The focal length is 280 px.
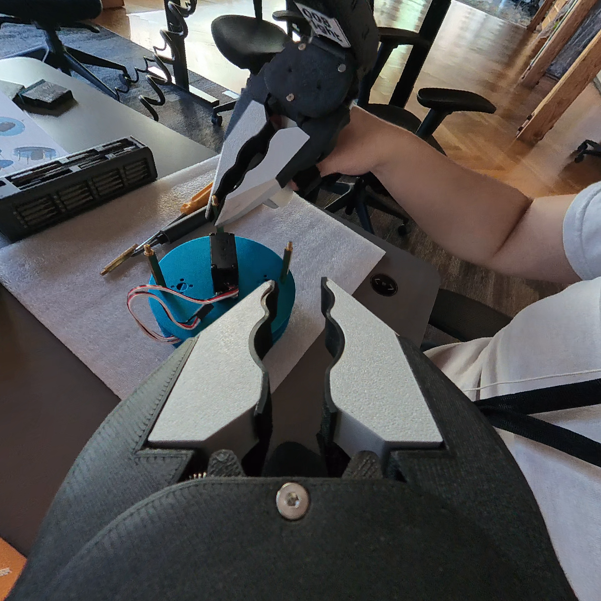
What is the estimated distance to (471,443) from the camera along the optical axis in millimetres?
62

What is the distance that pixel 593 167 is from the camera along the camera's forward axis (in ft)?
9.138

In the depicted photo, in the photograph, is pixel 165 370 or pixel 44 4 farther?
pixel 44 4

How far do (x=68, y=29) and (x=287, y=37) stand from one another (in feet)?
5.933

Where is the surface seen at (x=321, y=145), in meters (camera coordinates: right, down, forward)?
(0.016, -0.116, 0.212)

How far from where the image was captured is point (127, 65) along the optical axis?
6.528 ft

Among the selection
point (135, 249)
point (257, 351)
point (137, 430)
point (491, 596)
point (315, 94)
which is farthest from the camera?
point (135, 249)

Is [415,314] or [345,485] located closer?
[345,485]

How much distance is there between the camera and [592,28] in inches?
172.32

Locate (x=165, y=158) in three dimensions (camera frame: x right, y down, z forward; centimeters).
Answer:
(-18.7, -19.7, 39.3)

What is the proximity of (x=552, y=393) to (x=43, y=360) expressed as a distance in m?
0.383

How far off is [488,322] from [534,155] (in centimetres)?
321.0

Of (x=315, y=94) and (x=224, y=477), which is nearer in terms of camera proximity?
(x=224, y=477)

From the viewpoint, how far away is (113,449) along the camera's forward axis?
0.062 m

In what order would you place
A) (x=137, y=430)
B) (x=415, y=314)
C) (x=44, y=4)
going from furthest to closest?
(x=44, y=4) → (x=415, y=314) → (x=137, y=430)

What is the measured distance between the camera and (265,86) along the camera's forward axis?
0.230 meters

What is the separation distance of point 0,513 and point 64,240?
0.751ft

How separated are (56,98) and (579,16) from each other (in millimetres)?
5825

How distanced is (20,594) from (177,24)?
156.2cm

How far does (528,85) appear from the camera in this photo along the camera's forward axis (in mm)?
4067

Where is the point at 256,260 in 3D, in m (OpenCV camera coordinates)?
(-0.041, -0.037, 0.262)

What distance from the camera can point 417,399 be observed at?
0.237 ft

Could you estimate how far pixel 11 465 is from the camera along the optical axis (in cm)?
17.9
